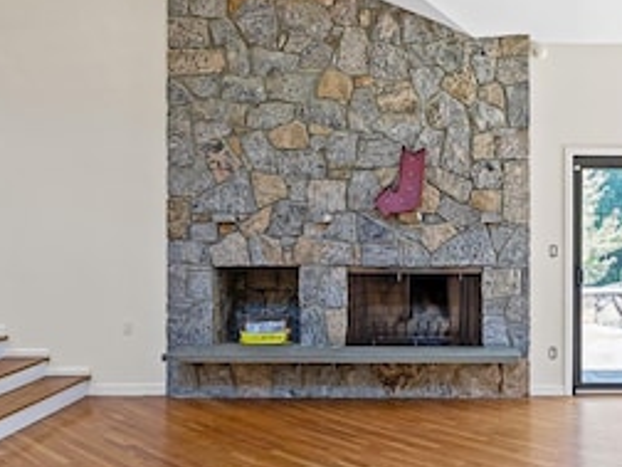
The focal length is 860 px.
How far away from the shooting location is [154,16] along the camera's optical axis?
6.88m

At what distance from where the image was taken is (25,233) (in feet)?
22.9

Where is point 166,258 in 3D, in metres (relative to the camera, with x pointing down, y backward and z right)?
(0.19, -6.90, -1.10)

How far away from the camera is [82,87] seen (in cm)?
694

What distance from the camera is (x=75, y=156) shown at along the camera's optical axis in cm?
695

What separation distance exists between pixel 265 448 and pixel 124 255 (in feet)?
7.47

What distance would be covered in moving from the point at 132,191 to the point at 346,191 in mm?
1672

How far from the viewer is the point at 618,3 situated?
602cm

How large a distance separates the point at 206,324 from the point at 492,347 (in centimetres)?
224

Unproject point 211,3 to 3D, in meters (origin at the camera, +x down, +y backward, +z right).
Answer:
(-1.80, -6.84, -0.76)

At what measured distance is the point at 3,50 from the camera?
6.98 metres

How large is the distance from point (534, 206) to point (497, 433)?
194cm

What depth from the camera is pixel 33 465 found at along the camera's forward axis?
201 inches

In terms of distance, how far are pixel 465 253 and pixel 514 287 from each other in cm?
47

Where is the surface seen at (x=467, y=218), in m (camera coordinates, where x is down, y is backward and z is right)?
(-0.12, -6.61, 1.24)

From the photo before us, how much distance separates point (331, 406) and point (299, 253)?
3.98 ft

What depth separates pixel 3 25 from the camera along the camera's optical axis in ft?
22.9

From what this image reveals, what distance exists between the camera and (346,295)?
22.3 ft
